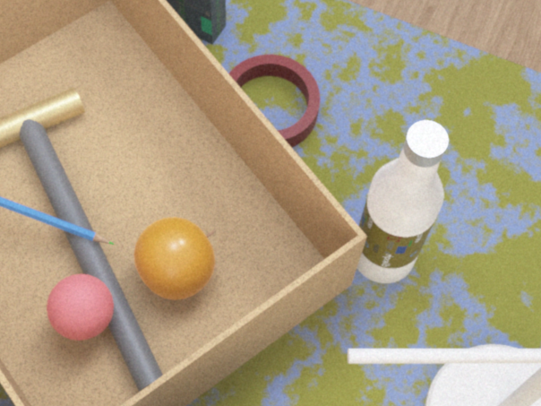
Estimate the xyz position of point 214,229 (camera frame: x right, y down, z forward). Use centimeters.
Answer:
(-5.3, 2.5, 92.0)

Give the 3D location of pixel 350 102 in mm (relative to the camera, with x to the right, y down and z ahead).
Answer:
(81, -101, 984)

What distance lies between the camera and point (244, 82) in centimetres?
98.5

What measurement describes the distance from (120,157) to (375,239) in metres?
0.275

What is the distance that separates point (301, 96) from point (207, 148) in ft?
0.368

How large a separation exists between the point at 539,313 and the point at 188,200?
345 mm

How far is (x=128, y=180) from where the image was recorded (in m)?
0.938

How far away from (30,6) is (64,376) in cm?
35.8

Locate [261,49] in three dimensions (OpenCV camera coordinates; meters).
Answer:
(-0.009, -0.158, 1.006)

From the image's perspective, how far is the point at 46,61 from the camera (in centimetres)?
98.9

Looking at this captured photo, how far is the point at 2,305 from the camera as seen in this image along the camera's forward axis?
0.883 m

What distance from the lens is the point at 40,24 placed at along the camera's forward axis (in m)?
0.978

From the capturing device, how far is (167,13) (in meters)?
0.885

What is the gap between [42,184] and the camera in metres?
0.915

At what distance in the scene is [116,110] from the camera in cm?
96.8

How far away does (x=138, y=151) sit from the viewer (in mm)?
951
